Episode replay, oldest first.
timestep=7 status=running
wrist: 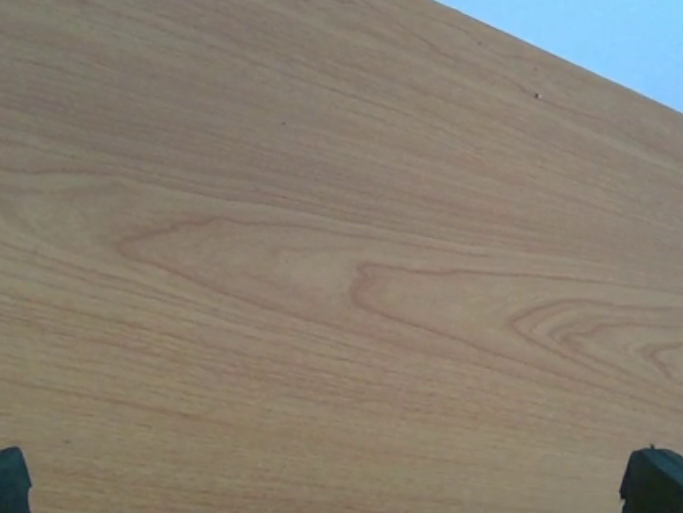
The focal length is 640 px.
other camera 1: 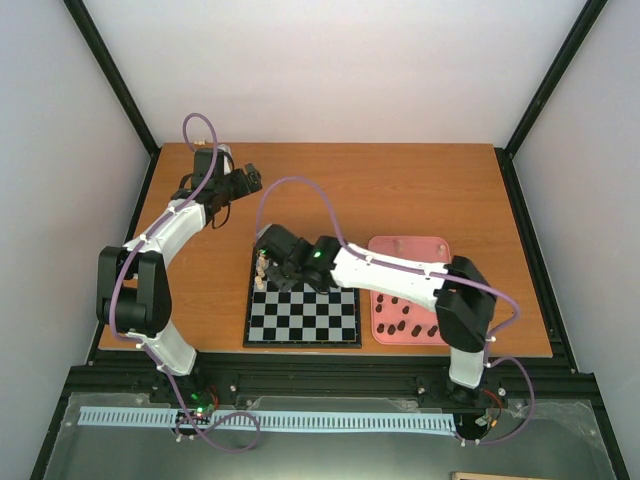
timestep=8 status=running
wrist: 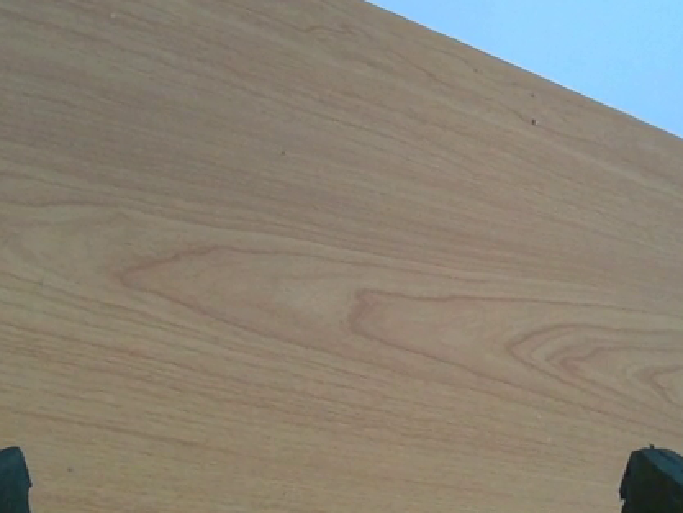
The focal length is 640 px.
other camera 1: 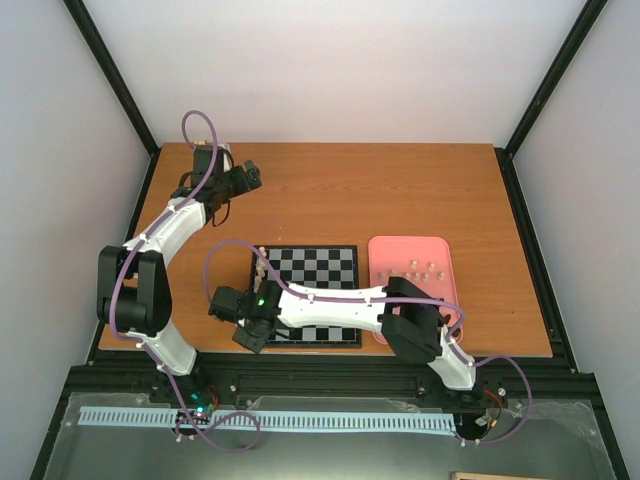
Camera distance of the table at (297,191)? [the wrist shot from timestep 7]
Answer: About 308 mm.
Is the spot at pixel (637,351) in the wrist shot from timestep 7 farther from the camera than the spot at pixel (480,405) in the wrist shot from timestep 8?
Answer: Yes.
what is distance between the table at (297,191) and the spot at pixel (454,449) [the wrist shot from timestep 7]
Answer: About 141 mm.
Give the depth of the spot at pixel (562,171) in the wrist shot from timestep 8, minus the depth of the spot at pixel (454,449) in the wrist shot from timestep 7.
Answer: 115 mm.
